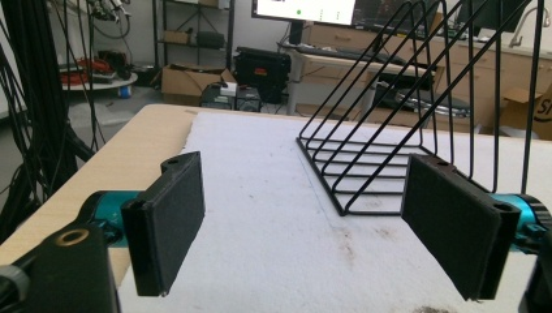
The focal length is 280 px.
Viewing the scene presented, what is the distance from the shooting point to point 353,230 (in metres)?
0.225

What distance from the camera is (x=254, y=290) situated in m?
0.164

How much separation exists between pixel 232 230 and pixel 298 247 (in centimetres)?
5.0

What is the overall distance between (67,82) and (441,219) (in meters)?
2.708

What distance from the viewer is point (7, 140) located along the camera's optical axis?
70.48 inches

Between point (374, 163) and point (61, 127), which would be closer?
point (374, 163)

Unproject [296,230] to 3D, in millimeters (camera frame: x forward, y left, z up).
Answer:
(216, -15, -56)

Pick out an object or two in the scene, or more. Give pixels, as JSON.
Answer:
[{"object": "black wire rack", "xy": [392, 131]}]

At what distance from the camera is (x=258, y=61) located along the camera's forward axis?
8.936 feet

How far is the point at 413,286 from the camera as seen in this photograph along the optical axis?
0.595 ft

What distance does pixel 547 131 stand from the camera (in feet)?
7.793

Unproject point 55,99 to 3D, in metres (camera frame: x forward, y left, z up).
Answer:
(0.990, 0.781, 0.200)

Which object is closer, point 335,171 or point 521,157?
point 335,171

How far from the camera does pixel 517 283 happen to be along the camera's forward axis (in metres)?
0.195

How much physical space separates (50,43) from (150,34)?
2144mm

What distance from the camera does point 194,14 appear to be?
291.9 centimetres

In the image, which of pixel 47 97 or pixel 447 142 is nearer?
pixel 447 142

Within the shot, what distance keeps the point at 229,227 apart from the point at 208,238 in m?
0.018
